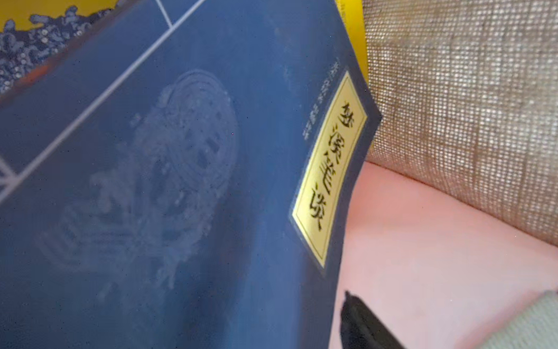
<question>How much more distant than the spot at (107,5) is the spot at (539,74)? Round it.</question>
<answer>1 in</answer>
<question>How much more distant than the spot at (521,61) is the spot at (405,111)? Round it.</question>
<answer>2 in</answer>
<question>the spot at (522,280) vs the spot at (453,222), which is further away</question>
<answer>the spot at (453,222)</answer>
